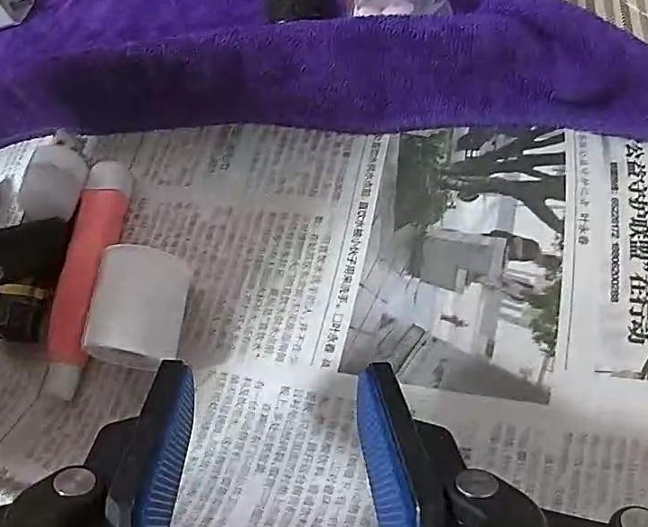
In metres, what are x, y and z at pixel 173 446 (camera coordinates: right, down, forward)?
(-0.027, 0.033, 0.094)

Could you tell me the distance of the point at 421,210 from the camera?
0.171 meters

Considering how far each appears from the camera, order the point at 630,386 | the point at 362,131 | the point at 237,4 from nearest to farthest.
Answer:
1. the point at 630,386
2. the point at 362,131
3. the point at 237,4

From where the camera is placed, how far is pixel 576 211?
0.523 feet

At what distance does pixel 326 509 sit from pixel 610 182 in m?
0.130

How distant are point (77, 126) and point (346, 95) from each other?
0.389ft

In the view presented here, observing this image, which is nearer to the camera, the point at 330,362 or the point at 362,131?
the point at 330,362

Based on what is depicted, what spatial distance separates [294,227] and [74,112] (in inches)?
4.34

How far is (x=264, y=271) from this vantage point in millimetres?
175

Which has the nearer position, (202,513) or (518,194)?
(202,513)

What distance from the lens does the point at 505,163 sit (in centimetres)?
17.2

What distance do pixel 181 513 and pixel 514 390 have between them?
3.81 inches

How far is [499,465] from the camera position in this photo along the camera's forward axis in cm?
13.4

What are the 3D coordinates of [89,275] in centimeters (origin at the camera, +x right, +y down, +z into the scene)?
(-7.8, 0.4, 17.5)

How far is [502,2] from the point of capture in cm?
15.7

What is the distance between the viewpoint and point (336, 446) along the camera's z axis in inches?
5.72

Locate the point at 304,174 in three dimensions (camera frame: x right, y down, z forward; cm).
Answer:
(-0.7, -3.0, 18.7)

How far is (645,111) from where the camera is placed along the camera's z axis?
0.511 feet

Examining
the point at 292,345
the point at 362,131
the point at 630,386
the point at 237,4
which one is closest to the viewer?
the point at 630,386

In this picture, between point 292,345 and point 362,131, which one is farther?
point 362,131

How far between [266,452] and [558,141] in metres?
0.134

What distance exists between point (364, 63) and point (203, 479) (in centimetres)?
13.5

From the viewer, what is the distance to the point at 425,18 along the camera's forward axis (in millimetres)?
157
